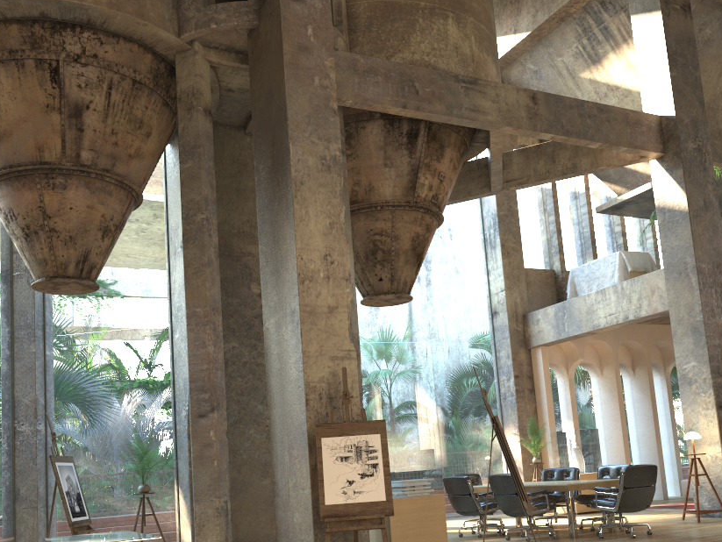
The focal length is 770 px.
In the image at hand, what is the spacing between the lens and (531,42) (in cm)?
1625

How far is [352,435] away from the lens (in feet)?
24.3

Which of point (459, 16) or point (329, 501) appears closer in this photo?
point (329, 501)

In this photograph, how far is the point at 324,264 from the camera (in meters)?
8.26

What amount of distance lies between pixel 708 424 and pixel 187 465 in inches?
305

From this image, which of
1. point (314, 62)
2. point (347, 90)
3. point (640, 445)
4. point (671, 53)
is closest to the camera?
point (314, 62)

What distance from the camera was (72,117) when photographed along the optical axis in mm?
9334

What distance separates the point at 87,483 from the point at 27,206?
35.0 meters

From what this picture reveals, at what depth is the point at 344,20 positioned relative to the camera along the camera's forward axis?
10.6 m

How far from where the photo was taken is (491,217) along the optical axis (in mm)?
16579

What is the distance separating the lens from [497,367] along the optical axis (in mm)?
16012

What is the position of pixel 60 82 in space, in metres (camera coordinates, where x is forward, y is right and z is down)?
(9.21, -3.48, -2.17)

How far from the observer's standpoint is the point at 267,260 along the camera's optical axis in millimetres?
8911

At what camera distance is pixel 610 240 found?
5631cm

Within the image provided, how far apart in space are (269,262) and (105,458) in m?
36.0

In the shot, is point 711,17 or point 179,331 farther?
point 711,17

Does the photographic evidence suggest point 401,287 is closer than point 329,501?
No

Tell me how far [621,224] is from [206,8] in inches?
456

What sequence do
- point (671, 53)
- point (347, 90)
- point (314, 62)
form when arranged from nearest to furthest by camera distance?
1. point (314, 62)
2. point (347, 90)
3. point (671, 53)

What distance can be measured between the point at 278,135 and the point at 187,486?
528cm

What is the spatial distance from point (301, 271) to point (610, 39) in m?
9.78

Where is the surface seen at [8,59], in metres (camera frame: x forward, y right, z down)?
(9.09, -4.01, -2.39)

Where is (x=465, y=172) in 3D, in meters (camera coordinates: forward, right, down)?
(13.97, 1.84, -1.72)
